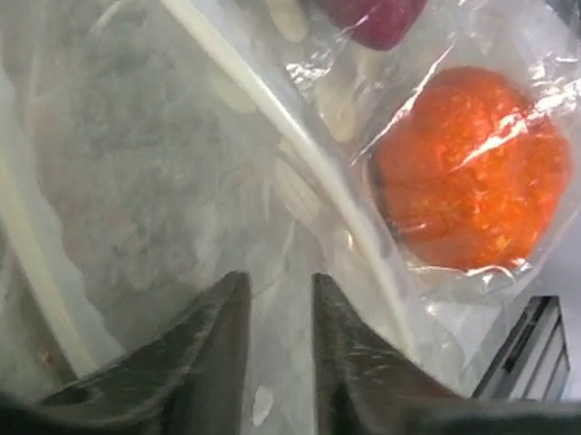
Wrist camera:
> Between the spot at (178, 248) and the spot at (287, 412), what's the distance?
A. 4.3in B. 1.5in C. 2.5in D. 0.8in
C.
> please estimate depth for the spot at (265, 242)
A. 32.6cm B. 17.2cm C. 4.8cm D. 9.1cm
B.
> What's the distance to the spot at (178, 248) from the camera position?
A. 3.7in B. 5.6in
B.
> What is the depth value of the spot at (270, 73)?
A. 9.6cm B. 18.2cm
B.
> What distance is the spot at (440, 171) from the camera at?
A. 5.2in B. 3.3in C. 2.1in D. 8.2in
D.
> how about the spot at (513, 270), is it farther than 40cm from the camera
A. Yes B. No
B.
